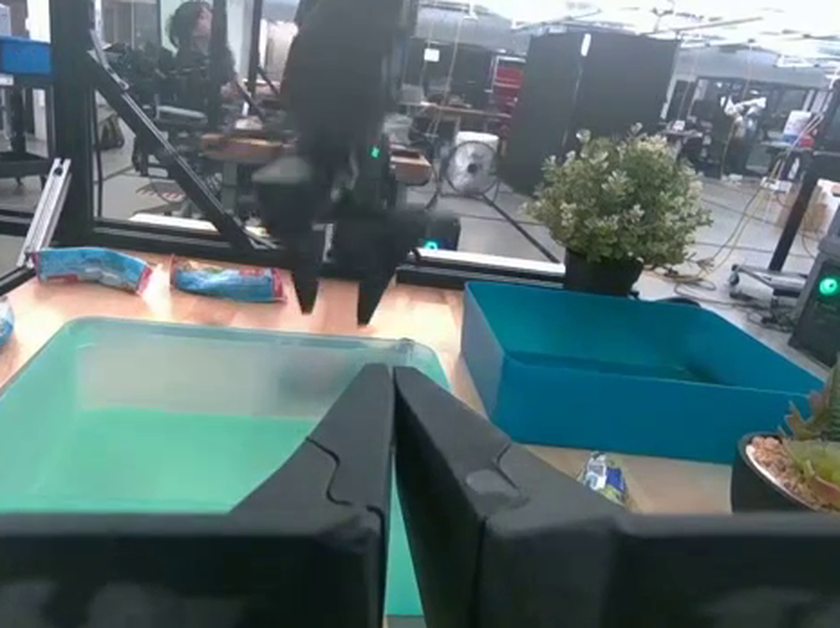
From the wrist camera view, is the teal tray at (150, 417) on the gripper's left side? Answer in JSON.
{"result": true}
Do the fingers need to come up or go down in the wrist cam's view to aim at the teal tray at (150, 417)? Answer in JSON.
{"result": "down"}
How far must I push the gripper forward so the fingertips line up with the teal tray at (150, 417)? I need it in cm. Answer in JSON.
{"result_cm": 27.0}
